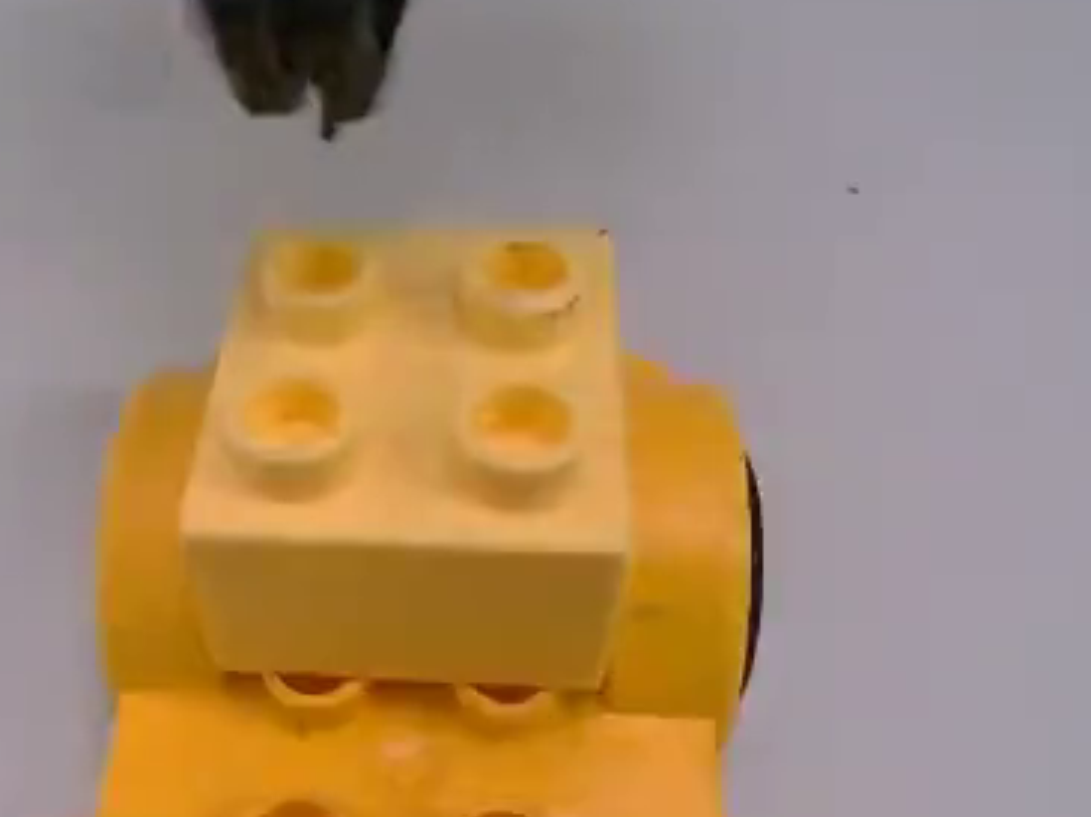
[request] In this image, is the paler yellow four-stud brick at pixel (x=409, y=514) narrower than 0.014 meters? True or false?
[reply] False.
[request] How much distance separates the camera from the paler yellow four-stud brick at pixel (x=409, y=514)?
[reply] About 0.085 meters.
